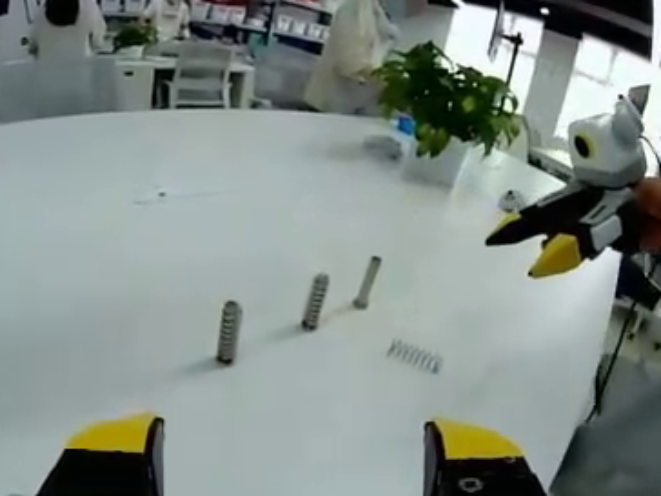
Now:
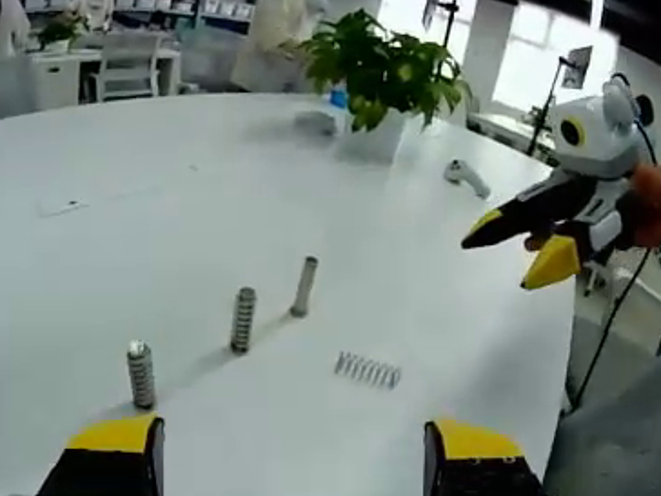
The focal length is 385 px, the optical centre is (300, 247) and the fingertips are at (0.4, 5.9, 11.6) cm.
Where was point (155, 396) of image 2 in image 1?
[236, 353]
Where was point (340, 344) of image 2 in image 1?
[394, 332]
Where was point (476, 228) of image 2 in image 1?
[499, 227]
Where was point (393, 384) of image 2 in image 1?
[436, 370]
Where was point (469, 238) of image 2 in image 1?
[492, 236]
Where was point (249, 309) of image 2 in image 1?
[322, 292]
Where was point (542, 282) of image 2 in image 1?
[546, 272]
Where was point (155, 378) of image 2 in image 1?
[240, 336]
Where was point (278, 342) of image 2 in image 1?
[341, 326]
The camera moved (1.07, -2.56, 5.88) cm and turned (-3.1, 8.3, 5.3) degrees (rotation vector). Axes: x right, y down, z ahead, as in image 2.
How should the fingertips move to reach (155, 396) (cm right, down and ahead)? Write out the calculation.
In image 1: (236, 353)
Lens distortion: too large to triangulate
Depth ≈ 23.4 cm
Right of the camera ≈ -9.9 cm
Down from the camera ≈ 10.1 cm
From the fingertips = (right, down, depth) - fingertips = (-9.9, 10.1, 23.4) - (0.4, 5.9, 11.6) = (-10.3, 4.2, 11.8) cm
Would closing now pinch that exact spot? no
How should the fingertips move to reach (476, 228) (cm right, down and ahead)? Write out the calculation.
In image 1: (499, 227)
Lens distortion: too large to triangulate
Depth ≈ 31.9 cm
Right of the camera ≈ 15.7 cm
Down from the camera ≈ -1.7 cm
From the fingertips = (right, down, depth) - fingertips = (15.7, -1.7, 31.9) - (0.4, 5.9, 11.6) = (15.3, -7.6, 20.3) cm
Would closing now pinch that exact spot? no
